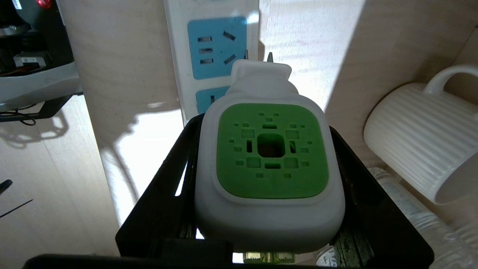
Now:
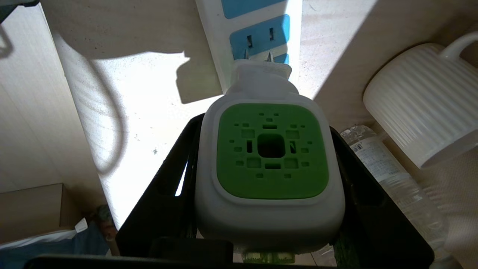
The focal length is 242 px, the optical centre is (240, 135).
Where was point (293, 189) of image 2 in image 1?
on the gripper
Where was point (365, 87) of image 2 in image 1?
[364, 129]
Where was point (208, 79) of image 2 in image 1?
hidden
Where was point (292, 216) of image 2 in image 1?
moved
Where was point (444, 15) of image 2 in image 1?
[417, 58]
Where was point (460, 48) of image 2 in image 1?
[442, 82]
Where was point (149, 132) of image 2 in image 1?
hidden
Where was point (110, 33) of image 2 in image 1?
[127, 102]
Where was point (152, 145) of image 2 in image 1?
hidden
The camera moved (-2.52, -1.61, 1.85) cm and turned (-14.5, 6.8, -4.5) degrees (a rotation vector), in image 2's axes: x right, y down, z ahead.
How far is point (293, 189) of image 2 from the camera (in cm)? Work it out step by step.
In image 1: it moves with the camera, so can't triangulate
Estimated depth ~ 7.4 cm
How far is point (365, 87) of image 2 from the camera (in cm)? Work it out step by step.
In image 1: (364, 129)
Lens distortion: small
With the camera's turn undone = (364, 129) rotated by (14.5, -6.8, 4.5) degrees = (335, 77)
Shift in x = 335 - 365 = -30 px
Pixels from centre = 335 - 240 = 95 px
Depth = (focal length * move right - pixels from centre * move ahead) / shift = (242 * (-2.52) - 95 * 1.85) / (-30) = (-609.84 - 175.75) / (-30) = -785.59 / (-30) = 26.2 cm
